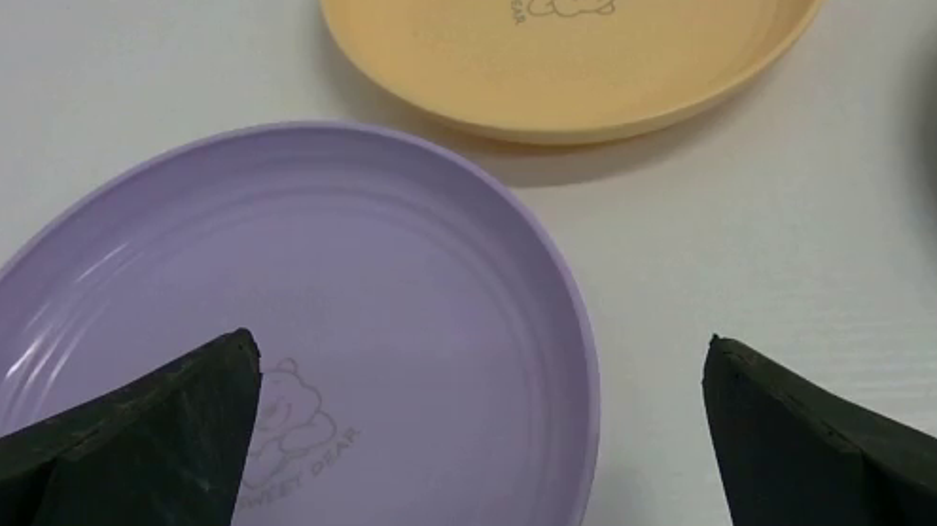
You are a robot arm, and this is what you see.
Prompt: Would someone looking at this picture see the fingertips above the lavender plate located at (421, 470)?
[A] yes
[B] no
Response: [A]

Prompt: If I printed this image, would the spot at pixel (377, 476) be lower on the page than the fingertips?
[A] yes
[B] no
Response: [A]

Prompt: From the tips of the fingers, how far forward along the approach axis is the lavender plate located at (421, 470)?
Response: 9 mm

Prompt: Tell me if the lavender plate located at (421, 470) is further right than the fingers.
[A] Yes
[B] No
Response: [B]

